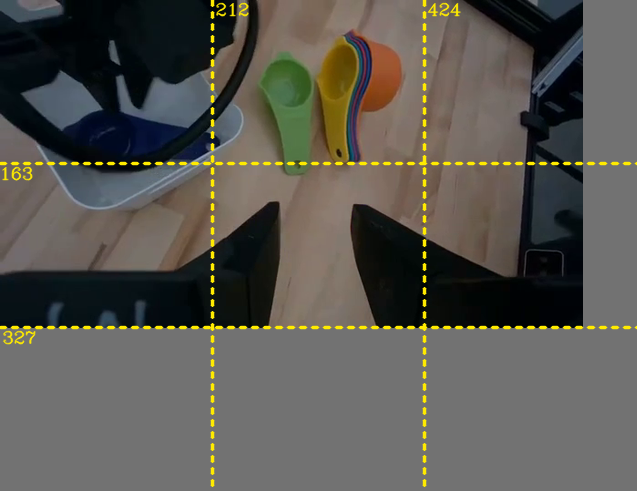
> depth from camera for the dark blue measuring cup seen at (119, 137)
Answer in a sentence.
Seen from the camera, the dark blue measuring cup seen at (119, 137) lies at a depth of 26.5 cm.
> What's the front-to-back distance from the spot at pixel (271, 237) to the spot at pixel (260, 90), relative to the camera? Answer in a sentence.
With the spot at pixel (271, 237) set to zero depth, the spot at pixel (260, 90) sits at 27.1 cm.
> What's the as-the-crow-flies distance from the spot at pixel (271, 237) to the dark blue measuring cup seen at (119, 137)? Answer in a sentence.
Taking depth into account, the spot at pixel (271, 237) and the dark blue measuring cup seen at (119, 137) are 24.5 cm apart.
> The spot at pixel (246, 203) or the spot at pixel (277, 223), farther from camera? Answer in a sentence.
Between the spot at pixel (277, 223) and the spot at pixel (246, 203), the one that lies farther from the camera is the spot at pixel (246, 203).
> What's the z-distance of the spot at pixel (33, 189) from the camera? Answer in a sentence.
The camera depth at the spot at pixel (33, 189) is 25.4 cm.
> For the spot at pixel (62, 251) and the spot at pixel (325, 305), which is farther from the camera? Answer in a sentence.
Of the spot at pixel (62, 251) and the spot at pixel (325, 305), the camera is farther from the spot at pixel (325, 305).
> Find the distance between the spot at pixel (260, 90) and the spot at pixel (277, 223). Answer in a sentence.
The distance separating the spot at pixel (260, 90) and the spot at pixel (277, 223) is roughly 28.4 cm.
